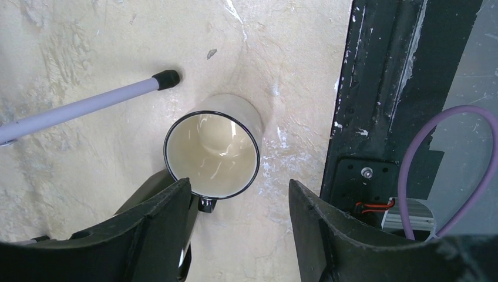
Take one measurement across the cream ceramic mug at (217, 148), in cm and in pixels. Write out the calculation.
True span ≈ 8.6 cm
Edges: (189, 111), (247, 187)
Span in the image = √((247 − 189)² + (187 − 111)²) = 96 px
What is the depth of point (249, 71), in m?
0.279
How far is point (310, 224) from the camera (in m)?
0.094
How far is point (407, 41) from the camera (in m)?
0.246
